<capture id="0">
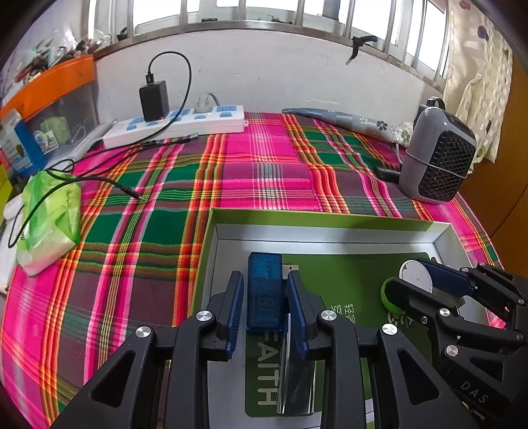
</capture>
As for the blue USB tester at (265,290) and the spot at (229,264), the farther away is the spot at (229,264).
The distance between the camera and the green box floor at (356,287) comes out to 14.0 cm.
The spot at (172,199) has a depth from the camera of 18.8 cm.
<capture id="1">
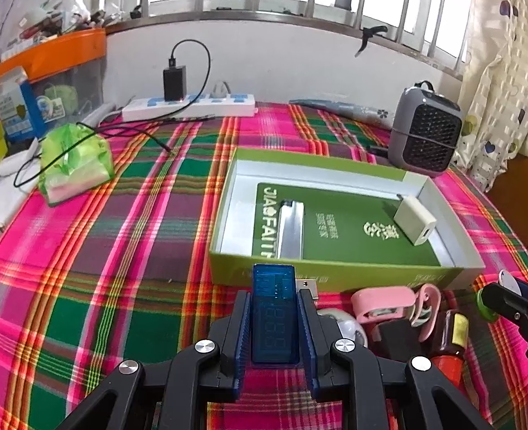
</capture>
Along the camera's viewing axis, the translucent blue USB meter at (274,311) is 11.2 cm out.
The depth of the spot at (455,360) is 10.9 cm.
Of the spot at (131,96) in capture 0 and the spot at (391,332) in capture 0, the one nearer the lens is the spot at (391,332) in capture 0.
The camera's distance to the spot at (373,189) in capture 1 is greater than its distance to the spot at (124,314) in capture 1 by 13.8 cm.
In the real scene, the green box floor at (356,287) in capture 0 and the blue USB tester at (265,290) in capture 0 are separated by 7.5 cm, point to point.
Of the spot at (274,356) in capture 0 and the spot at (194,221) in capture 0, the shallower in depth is the spot at (274,356) in capture 0.
